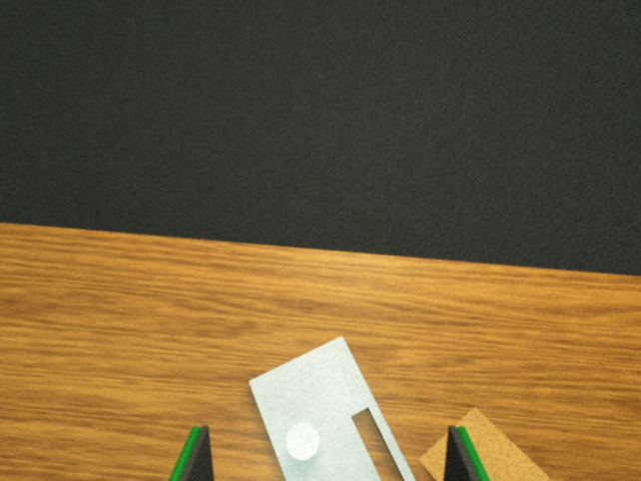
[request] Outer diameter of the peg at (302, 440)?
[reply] 3 centimetres.
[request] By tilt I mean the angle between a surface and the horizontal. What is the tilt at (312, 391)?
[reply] 0 degrees.
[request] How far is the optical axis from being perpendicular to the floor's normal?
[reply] 63 degrees.
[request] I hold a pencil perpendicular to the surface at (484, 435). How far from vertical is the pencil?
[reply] 23 degrees.
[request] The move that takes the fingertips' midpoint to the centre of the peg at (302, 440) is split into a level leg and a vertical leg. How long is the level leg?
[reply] 1 centimetre.
